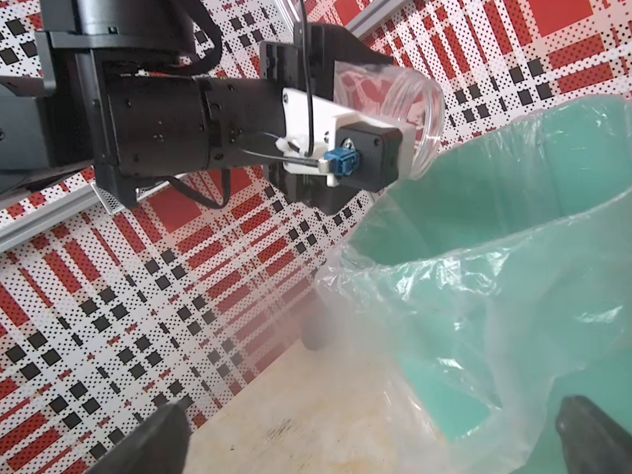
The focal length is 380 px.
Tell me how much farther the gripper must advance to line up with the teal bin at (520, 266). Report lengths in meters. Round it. About 0.09m.
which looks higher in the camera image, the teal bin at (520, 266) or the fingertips The teal bin at (520, 266).
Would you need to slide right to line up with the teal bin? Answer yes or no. Yes.
